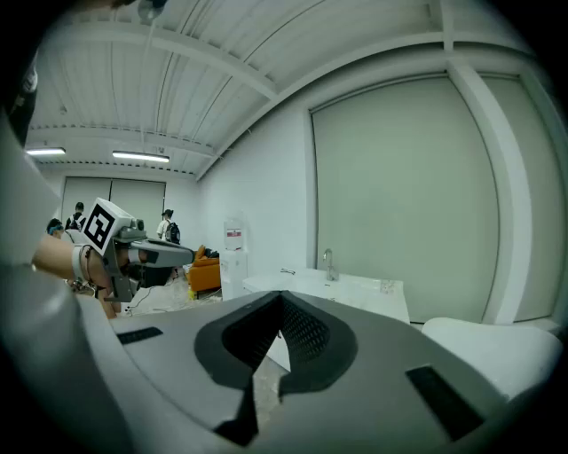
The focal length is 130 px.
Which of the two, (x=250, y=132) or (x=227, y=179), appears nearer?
(x=250, y=132)

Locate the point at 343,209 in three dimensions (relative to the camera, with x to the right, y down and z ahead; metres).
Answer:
(0.519, -0.143, 1.119)

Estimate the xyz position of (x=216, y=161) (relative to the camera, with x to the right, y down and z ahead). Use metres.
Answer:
(-1.710, -1.622, 2.988)

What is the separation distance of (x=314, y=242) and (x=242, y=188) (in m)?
1.401

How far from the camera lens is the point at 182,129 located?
71.68 inches

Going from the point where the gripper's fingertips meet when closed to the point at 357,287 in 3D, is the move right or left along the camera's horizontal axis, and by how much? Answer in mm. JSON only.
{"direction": "right", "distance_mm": 504}

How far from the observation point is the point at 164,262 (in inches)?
6.61

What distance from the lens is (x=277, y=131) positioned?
58.05 inches

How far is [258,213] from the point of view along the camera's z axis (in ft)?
5.531

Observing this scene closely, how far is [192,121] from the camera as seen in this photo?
1689 millimetres

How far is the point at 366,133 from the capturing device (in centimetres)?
94.4

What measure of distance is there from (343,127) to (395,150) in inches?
21.71

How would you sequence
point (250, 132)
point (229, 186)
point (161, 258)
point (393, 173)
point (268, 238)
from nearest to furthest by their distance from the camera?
point (161, 258), point (393, 173), point (268, 238), point (250, 132), point (229, 186)

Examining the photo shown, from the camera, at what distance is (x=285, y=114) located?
1383 millimetres

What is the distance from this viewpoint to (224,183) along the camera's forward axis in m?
2.511

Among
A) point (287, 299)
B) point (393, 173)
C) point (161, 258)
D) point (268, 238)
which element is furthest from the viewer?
point (268, 238)

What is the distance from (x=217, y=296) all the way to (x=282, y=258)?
4.994ft

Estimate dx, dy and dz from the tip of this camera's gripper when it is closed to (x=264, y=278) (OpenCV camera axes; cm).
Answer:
(-15.2, 37.0, 91.6)

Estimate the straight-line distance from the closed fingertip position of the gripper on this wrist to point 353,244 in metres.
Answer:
1.119

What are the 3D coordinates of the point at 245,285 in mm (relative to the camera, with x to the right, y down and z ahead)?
(-294, 448, 931)

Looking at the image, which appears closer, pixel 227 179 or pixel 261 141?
pixel 261 141

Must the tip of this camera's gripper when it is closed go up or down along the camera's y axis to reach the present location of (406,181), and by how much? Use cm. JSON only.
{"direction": "up", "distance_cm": 38.8}

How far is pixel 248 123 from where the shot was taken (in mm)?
1687

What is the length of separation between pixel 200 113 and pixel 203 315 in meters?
2.696

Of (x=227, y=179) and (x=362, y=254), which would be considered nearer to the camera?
(x=362, y=254)

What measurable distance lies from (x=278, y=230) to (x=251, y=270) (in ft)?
2.609

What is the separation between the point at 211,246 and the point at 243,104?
300.4 centimetres
